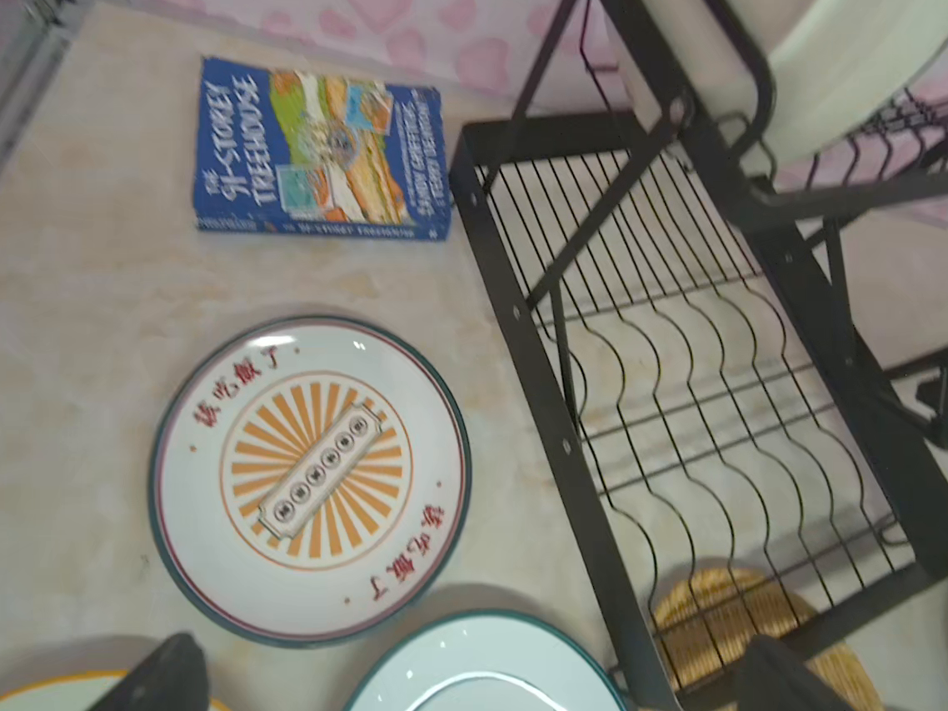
- Fingertips: closer than 300 mm to the blue book? (yes/no)
- No
- How far must the jaws travel forward to reach the level of the cream plate at pixel (311,425) in millimeters? No need to be exact. Reply in plain English.
- That'd be 262 mm.
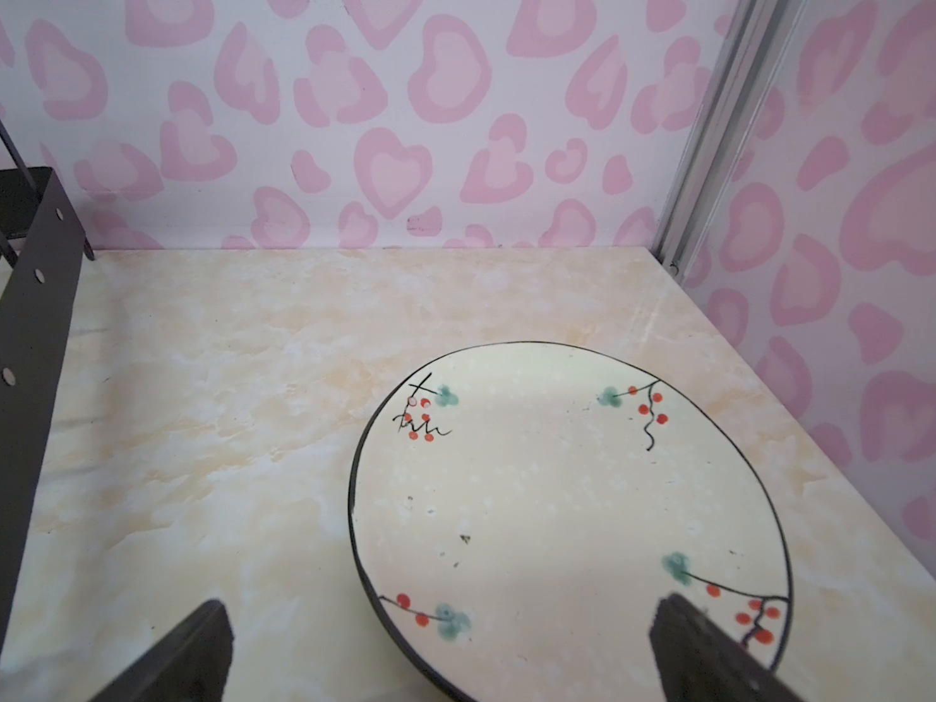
- Fingertips: closer than 300 mm to the cream berry plate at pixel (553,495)? (yes/no)
- Yes
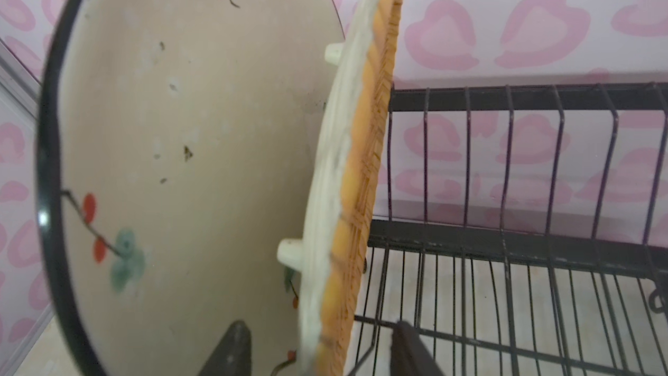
- Fingertips: closer than 110 mm to the plate at pixel (187,84)? (yes/no)
- Yes
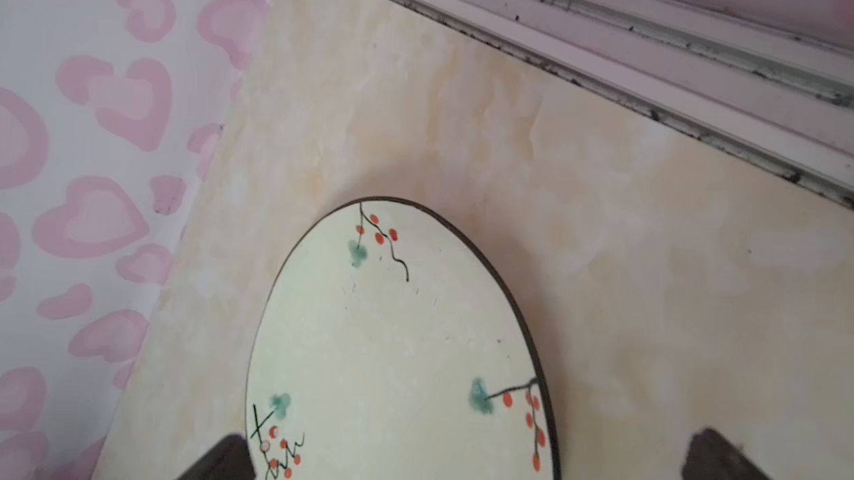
- Fingertips: closer than 70 mm to the cream berry plate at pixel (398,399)? (yes/no)
- No
